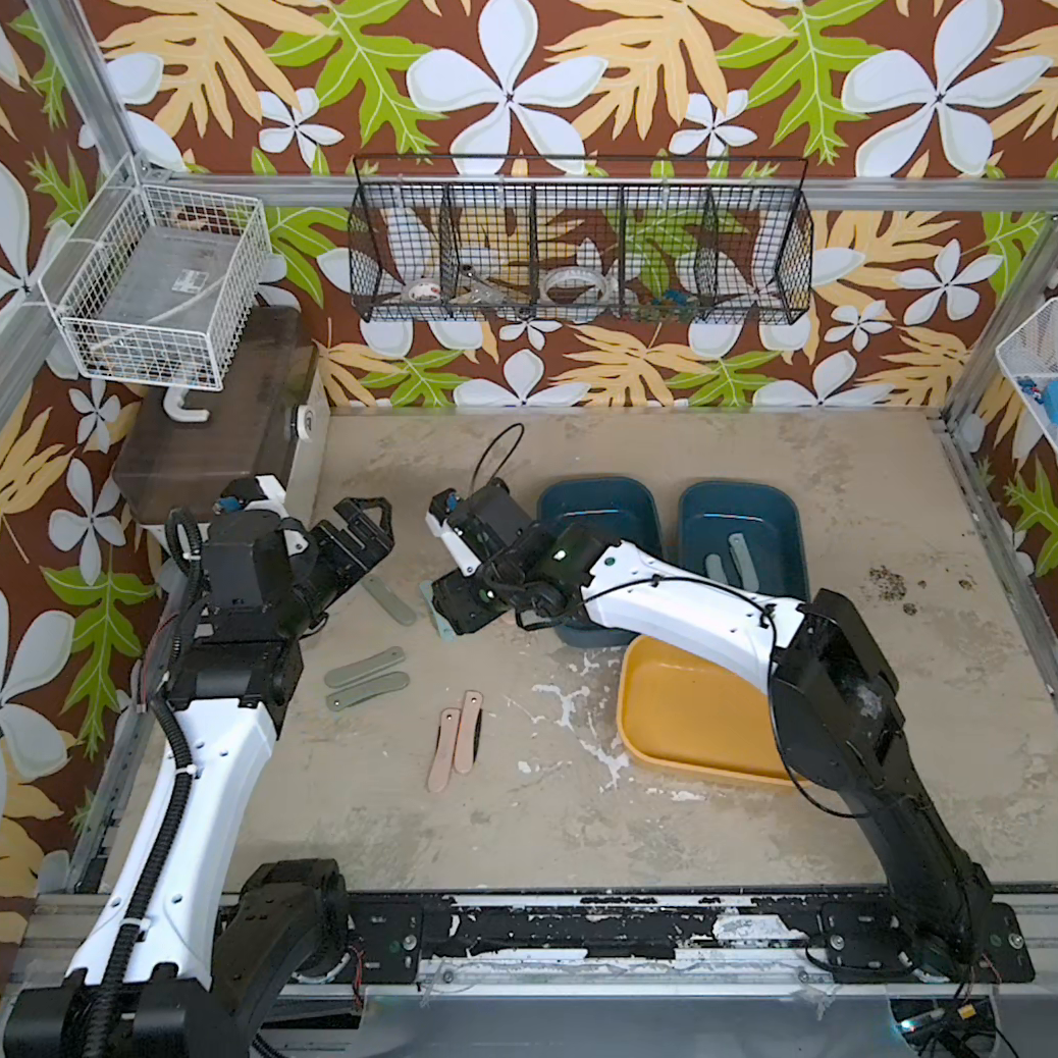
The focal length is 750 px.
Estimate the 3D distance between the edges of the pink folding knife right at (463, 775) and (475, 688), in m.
0.10
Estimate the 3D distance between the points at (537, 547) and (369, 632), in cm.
39.8
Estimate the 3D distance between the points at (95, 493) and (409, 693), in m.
0.44
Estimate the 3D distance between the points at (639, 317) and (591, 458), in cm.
27.7
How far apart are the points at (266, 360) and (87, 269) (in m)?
0.23
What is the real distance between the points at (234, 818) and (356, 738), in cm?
40.8
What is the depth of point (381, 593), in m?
1.02
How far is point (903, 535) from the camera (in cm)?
108.2
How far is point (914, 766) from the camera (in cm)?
60.4
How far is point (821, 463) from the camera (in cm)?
116.6
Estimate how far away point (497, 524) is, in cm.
68.8
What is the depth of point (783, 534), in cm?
104.8
